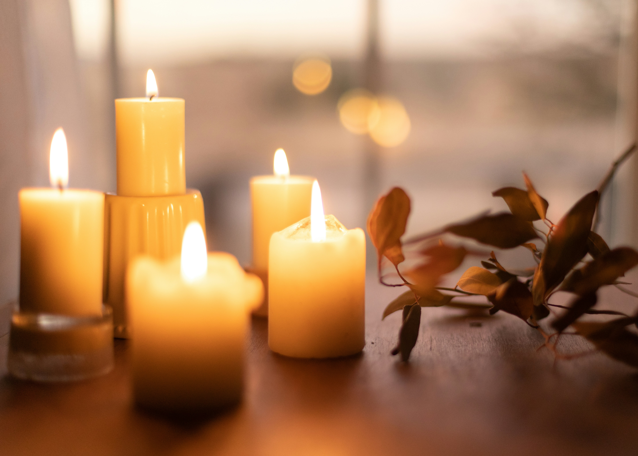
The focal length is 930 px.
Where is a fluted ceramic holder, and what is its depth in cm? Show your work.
Pixel: (141, 239)
Edge pixels: (104, 301), (189, 189)
Apparent span = sqrt((189 - 104)^2 + (301 - 189)^2) = 141 px
Physical span ≈ 10.9 cm
Distance from the camera = focal length * physical span / apparent span = 930 * 10.9 / 141 = 71.9 cm
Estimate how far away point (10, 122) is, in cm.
86.1
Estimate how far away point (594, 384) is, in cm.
62.9
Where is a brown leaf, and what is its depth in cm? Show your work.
Pixel: (567, 244)
Edge pixels: (536, 303), (594, 190)
Apparent span = sqrt((594 - 536)^2 + (303 - 190)^2) = 127 px
Physical span ≈ 8.7 cm
Distance from the camera = focal length * physical span / apparent span = 930 * 8.7 / 127 = 63.7 cm
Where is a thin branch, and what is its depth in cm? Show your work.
Pixel: (593, 311)
Edge pixels: (547, 304), (628, 315)
Apparent span = sqrt((628 - 547)^2 + (315 - 304)^2) = 82 px
Physical span ≈ 5.6 cm
Distance from the camera = focal length * physical span / apparent span = 930 * 5.6 / 82 = 63.5 cm
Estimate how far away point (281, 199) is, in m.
0.810
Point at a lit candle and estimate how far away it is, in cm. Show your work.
Pixel: (189, 327)
Edge pixels: (182, 409), (198, 223)
Apparent span = sqrt((198 - 182)^2 + (409 - 223)^2) = 187 px
Physical span ≈ 11.6 cm
Distance from the camera = focal length * physical span / apparent span = 930 * 11.6 / 187 = 57.7 cm
